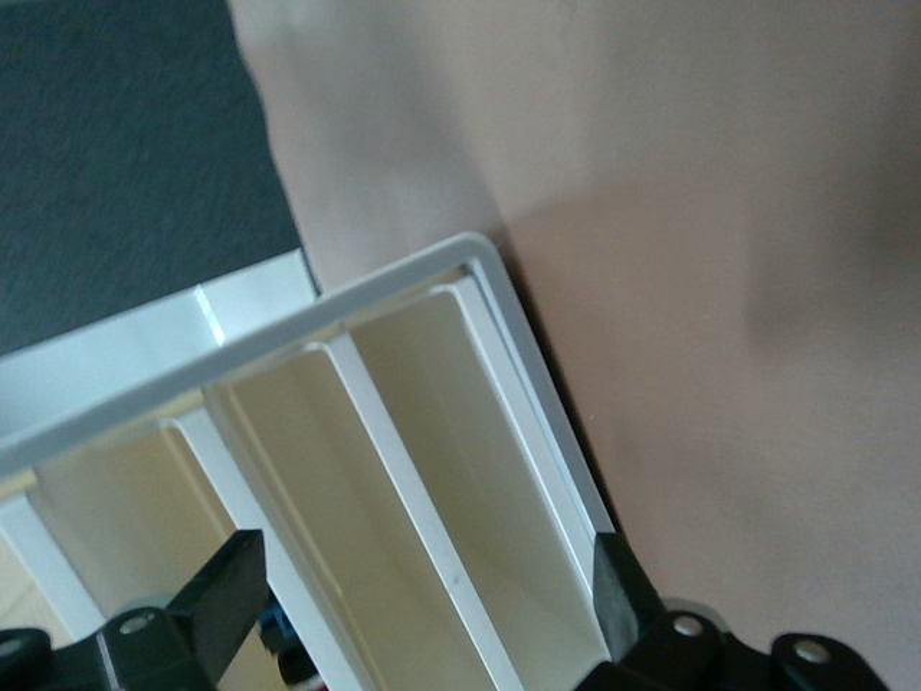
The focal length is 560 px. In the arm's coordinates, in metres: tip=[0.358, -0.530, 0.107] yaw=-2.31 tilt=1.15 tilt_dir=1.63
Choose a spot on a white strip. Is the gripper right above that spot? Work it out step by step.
White strip: at (23, 529)
Spot straight below the gripper: (691, 394)
Gap right in the picture: about -0.104 m
Gap up in the picture: about -0.026 m
Picture right, in the arm's axes = (cos(yaw), sin(yaw)) = (cos(-2.31), sin(-2.31)) = (-0.674, -0.739)
Picture up, in the arm's axes = (-sin(yaw), cos(yaw)) = (0.739, -0.674)
Move = gap right * picture right + gap up * picture up = -0.104 * (-0.674, -0.739) + (-0.026) * (0.739, -0.674) = (0.051, 0.094) m
Goal = tip + move = (0.358, -0.530) + (0.051, 0.094) = (0.409, -0.436) m
Length of the move = sqrt(0.051^2 + 0.094^2) = 0.107 m
Lined up (within 0.02 m)? 0.107 >= 0.02, so no
